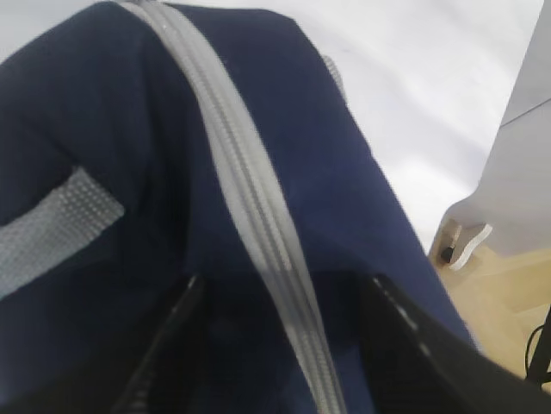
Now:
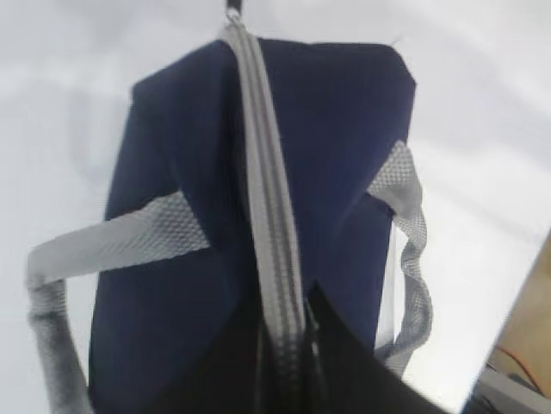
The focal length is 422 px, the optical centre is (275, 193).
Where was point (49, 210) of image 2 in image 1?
out of view
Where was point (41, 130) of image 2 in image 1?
out of view
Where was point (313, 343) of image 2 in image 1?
on the gripper
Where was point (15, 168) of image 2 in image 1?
out of view
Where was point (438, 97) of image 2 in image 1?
[349, 98]
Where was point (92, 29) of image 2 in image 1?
out of view
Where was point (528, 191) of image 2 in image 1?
[429, 186]
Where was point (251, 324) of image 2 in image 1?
on the gripper
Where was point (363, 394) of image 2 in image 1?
on the gripper
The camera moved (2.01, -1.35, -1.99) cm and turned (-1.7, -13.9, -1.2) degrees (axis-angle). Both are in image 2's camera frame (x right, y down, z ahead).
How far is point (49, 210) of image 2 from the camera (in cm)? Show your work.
Same point in image 1: out of view, so can't triangulate
Depth by eye ≈ 35.5 cm
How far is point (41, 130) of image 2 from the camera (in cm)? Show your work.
Same point in image 1: out of view, so can't triangulate
Depth by eye ≈ 36.8 cm
